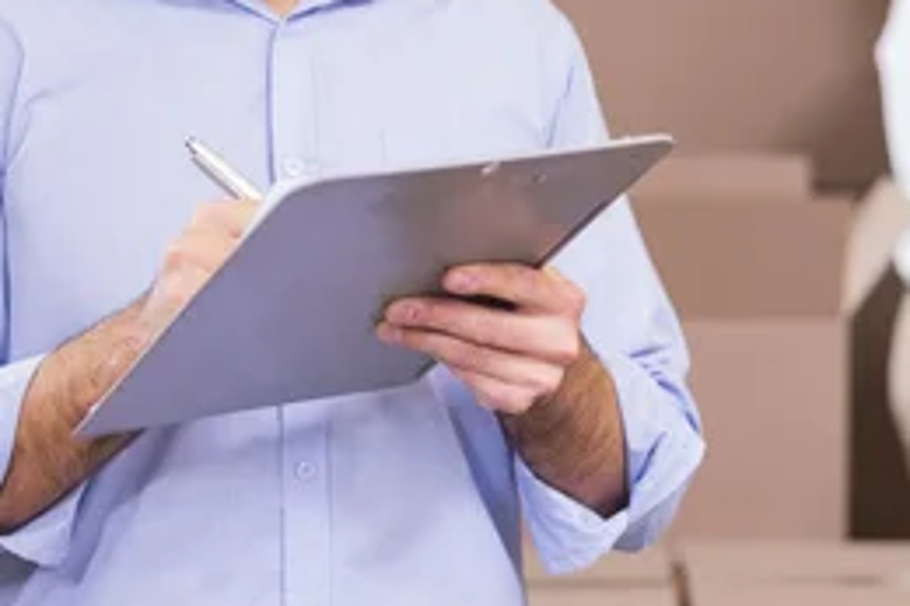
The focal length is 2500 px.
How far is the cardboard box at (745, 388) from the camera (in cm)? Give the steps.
Opposite edges: (743, 201), (750, 538)
Real size: about 36.6 cm
Apparent size = sqrt((750 - 743)^2 + (538 - 201)^2) = 337 px
Distance = focal length * real size / apparent size = 2500 * 36.6 / 337 = 271.5 cm
